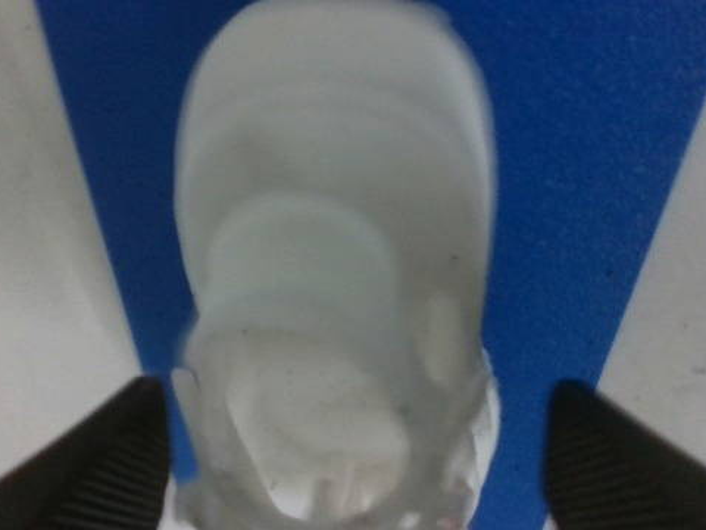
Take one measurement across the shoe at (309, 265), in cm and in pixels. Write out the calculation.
Real size ≈ 6.2 cm
Endpoints: (184, 265), (487, 265)
Size in the image = 487 - 184 = 303 px
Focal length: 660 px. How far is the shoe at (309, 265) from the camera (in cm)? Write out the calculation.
Distance = focal length · real size / size in the image = 660 · 6.2 / 303 = 13.5 cm
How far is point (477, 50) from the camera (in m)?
0.109
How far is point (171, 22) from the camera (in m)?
0.113
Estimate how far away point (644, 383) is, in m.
0.147
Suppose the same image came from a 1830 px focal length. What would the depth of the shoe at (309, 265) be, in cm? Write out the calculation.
Distance = focal length · real size / size in the image = 1830 · 6.2 / 303 = 37.4 cm
